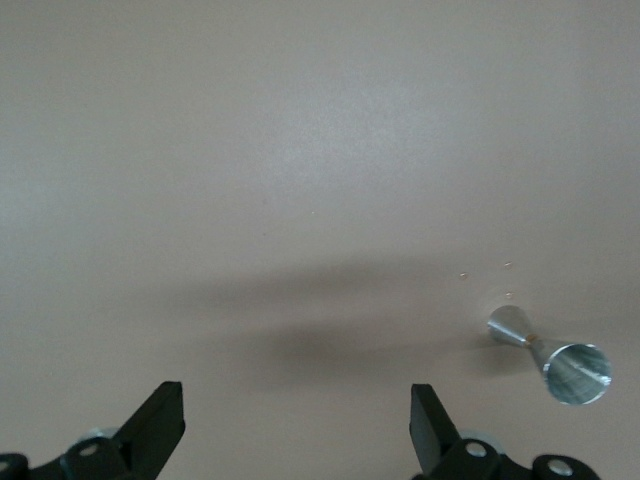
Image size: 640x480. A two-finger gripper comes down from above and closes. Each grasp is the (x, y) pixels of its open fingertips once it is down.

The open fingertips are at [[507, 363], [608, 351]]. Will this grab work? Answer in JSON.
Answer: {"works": true}

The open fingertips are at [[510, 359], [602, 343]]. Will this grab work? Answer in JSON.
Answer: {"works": true}

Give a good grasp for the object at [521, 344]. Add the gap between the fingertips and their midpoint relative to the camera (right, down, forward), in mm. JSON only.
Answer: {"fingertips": [[530, 394], [585, 326]], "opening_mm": 71, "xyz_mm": [190, 95, 312]}

